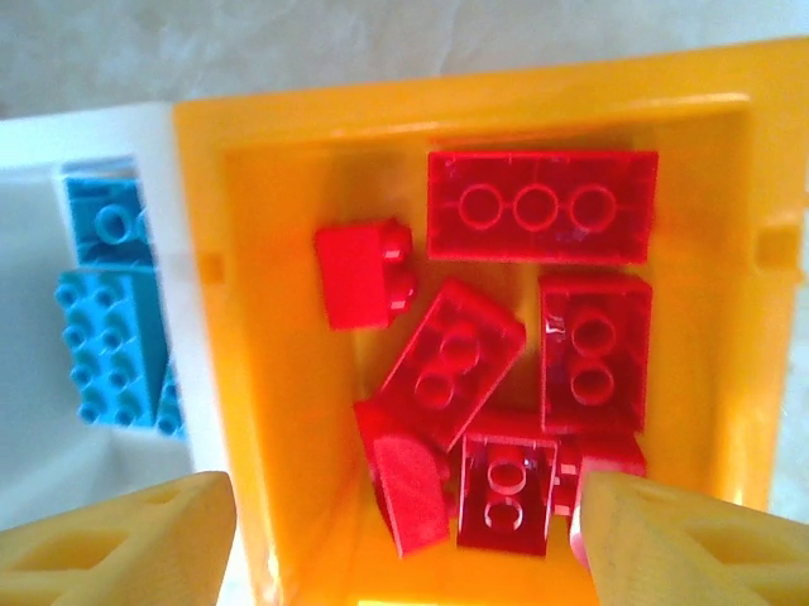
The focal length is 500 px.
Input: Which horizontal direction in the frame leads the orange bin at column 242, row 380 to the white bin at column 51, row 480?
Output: left
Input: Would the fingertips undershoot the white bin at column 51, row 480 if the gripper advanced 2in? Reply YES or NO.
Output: YES
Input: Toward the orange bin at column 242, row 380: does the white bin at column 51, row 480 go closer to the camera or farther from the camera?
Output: closer
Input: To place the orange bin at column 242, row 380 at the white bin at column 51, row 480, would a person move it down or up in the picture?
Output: down
